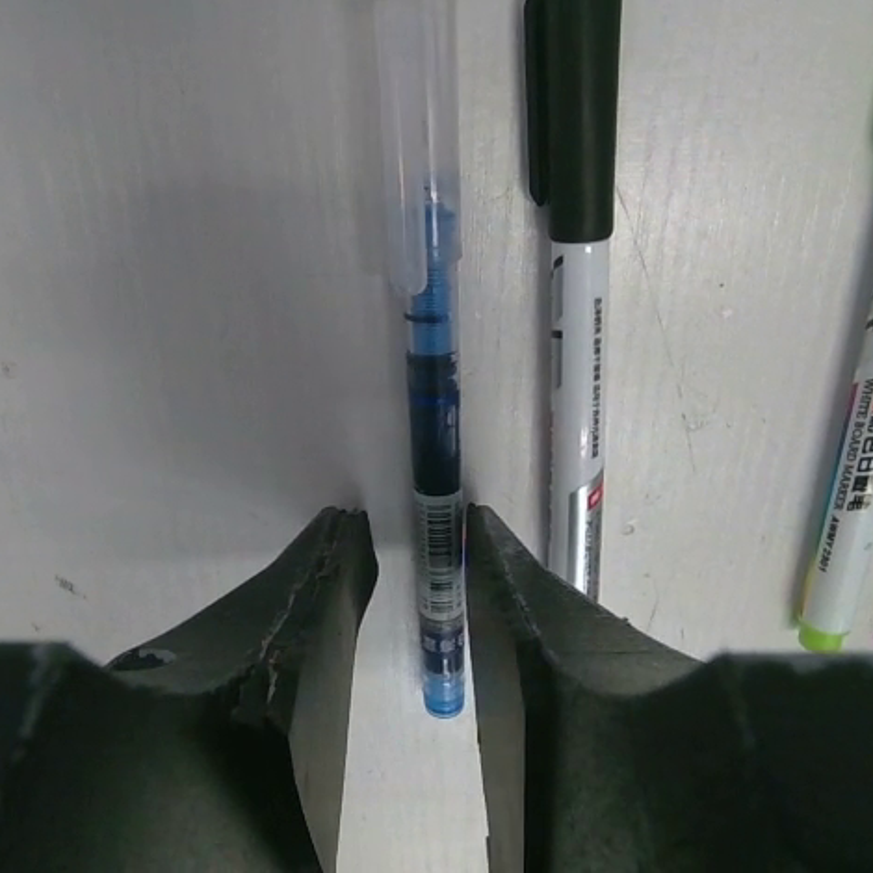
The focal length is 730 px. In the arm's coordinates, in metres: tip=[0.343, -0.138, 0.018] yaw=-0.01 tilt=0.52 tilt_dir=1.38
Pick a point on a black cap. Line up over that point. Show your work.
Black cap: pixel (573, 17)
Spot straight below the gripper: (411, 522)
Offset right in the picture ~ 0.024 m
Offset up in the picture ~ 0.090 m
Picture right, in the arm's axes = (cos(yaw), sin(yaw)) = (cos(-0.01), sin(-0.01)) = (1.000, -0.010)
Picture up, in the arm's axes = (-sin(yaw), cos(yaw)) = (0.010, 1.000)
Move = offset right * picture right + offset up * picture up = 0.024 * (1.000, -0.010) + 0.090 * (0.010, 1.000) = (0.025, 0.090) m
Target = tip + move = (0.343, -0.138) + (0.025, 0.090) = (0.368, -0.048) m
Distance to move = sqrt(0.025**2 + 0.090**2) = 0.093 m
Already lined up (within 0.02 m)? 0.093 >= 0.02, so no
